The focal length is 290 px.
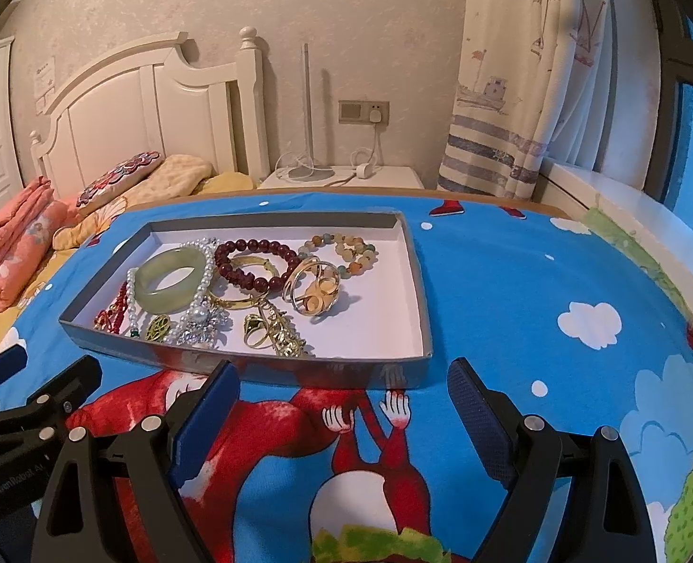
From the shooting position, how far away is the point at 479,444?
7.6 centimetres

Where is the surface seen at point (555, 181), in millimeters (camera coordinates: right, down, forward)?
(408, -196, 438)

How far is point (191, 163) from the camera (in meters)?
0.894

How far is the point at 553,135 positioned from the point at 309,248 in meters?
0.533

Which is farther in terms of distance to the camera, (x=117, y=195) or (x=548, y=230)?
(x=117, y=195)

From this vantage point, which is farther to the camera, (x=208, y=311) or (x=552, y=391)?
(x=208, y=311)

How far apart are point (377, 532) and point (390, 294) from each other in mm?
168

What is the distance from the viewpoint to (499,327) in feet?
0.644

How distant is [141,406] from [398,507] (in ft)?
0.540

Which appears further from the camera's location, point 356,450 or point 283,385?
point 283,385

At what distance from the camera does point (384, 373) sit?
0.148 metres

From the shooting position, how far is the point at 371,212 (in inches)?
10.83

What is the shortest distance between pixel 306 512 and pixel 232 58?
1.193m

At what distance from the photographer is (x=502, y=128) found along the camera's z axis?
58.4 centimetres

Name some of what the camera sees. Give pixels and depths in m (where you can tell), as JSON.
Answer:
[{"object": "dark red bead bracelet", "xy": [257, 263]}, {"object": "window sill", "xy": [626, 220]}, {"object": "curtain", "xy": [522, 92], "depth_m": 0.502}, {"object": "pale green jade bangle", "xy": [172, 282]}, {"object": "white nightstand", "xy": [342, 173], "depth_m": 0.919}, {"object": "pearl strand", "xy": [207, 277]}]

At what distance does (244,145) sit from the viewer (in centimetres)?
95.2

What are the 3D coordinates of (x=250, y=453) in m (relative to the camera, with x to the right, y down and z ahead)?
(-0.051, 0.091, 0.129)

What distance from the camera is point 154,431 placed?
0.059 m
